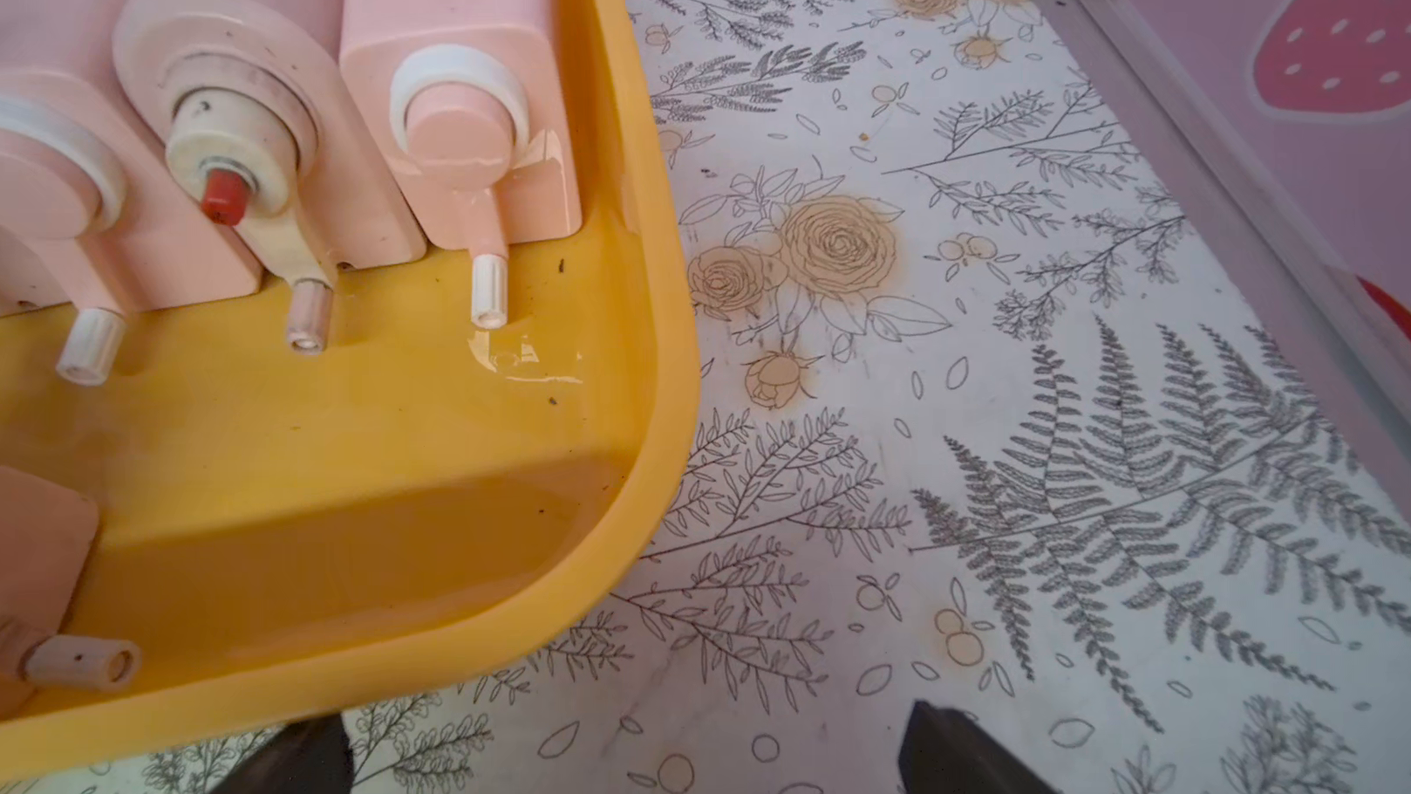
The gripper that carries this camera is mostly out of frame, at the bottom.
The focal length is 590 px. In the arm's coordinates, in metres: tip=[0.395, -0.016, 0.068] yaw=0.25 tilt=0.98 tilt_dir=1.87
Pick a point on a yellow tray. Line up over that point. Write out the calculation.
Yellow tray: pixel (373, 514)
Going straight down, the gripper lands at: (640, 757)
Offset right in the image ~ -0.079 m
Offset up in the image ~ 0.057 m
Image right, in the arm's axes = (cos(yaw), sin(yaw)) = (cos(0.25), sin(0.25)) = (0.969, 0.247)
Image up, in the arm's axes = (-sin(yaw), cos(yaw)) = (-0.247, 0.969)
Move = offset right * image right + offset up * image up = -0.079 * (0.969, 0.247) + 0.057 * (-0.247, 0.969) = (-0.091, 0.036) m
New position = tip + move = (0.395, -0.016) + (-0.091, 0.036) = (0.304, 0.020) m
Distance to move = sqrt((-0.091)**2 + 0.036**2) = 0.098 m
Lined up to begin with (within 0.02 m)? 0.098 >= 0.02, so no
